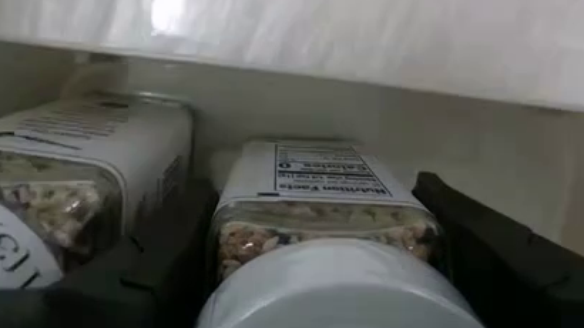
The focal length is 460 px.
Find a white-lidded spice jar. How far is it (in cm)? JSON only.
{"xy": [311, 188], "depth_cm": 8.9}
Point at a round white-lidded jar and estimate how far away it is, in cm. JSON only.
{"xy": [339, 307], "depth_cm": 5.5}
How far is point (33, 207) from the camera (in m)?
0.070
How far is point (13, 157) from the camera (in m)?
0.081
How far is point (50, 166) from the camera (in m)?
0.080
